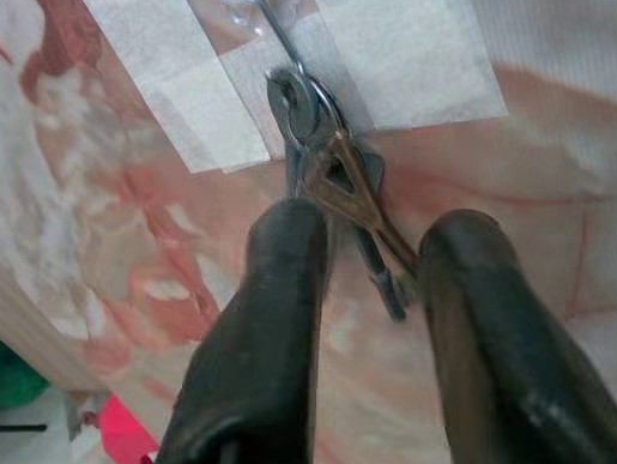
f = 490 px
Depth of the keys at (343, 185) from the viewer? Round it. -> Looking through the camera, the keys at (343, 185) is about 15 centimeters away.
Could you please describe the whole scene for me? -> Two dark gripper fingers reach toward a small bunch of metal items hanging from a hook near the top of the picture. Strips of white tape are stuck to the surface behind, which has a blotchy pattern of red, pink, beige and white. Some bright pink and green things are partly visible in the bottom left corner.
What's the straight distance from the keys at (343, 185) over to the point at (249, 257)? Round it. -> In the real scene, the keys at (343, 185) and the point at (249, 257) are separated by 7 centimeters, point to point.
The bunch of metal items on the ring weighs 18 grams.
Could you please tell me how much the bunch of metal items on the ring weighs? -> 18 grams
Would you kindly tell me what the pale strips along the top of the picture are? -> Strips of white tape
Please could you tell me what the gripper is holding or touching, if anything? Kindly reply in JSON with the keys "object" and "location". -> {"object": "bunch of keys", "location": "between the fingertips"}
